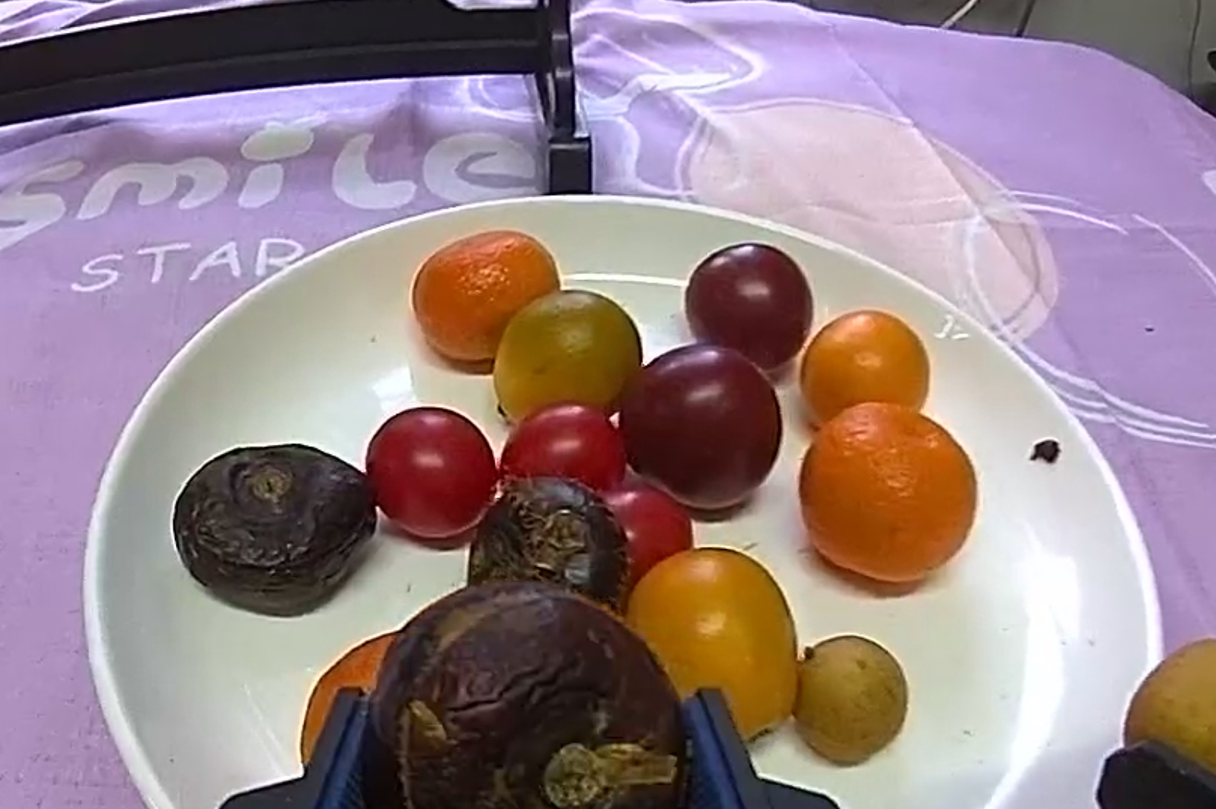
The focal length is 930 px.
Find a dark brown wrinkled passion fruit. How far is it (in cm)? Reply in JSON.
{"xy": [525, 722], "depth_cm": 10.2}
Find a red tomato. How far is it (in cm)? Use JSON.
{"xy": [434, 471], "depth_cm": 21.5}
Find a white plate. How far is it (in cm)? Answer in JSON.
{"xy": [1028, 648], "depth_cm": 20.4}
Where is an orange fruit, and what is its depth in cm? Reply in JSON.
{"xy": [885, 478], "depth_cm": 20.2}
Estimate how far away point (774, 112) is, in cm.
38.9
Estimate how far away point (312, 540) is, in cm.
20.3
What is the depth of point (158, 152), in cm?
36.5
